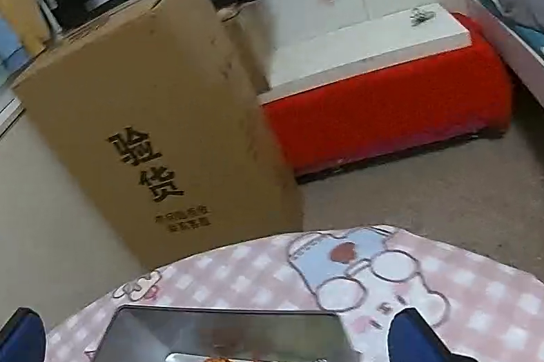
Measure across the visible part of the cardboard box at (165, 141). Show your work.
Real span ≈ 51.6 cm
Endpoints: (81, 186), (255, 93)
Apparent span = sqrt((255 - 81)^2 + (186 - 93)^2) = 197 px
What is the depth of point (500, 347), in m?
0.19
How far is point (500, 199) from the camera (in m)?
1.02
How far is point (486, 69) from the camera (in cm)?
102.3
